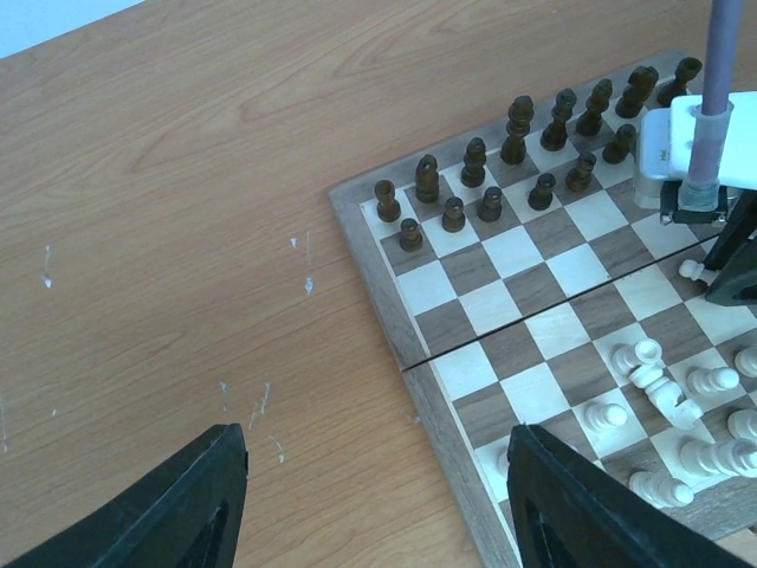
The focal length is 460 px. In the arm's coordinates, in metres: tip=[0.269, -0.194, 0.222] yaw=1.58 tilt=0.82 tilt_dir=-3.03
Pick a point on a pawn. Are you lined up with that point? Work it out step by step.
Pawn: at (616, 150)
Spot straight below the gripper: (414, 465)
Error right in the image ≈ 0.142 m
Error up in the image ≈ 0.196 m
Image right, in the arm's axes = (cos(yaw), sin(yaw)) = (cos(1.58), sin(1.58)) = (-0.009, 1.000)
Image up, in the arm's axes = (-sin(yaw), cos(yaw)) = (-1.000, -0.009)
Move = error right * image right + error up * image up = 0.142 * (-0.009, 1.000) + 0.196 * (-1.000, -0.009) = (-0.197, 0.140) m
Goal = tip + move = (0.269, -0.194) + (-0.197, 0.140) = (0.072, -0.054) m
Distance to move = sqrt((-0.197)^2 + 0.140^2) = 0.242 m
Lined up (within 0.02 m)? 0.242 >= 0.02, so no
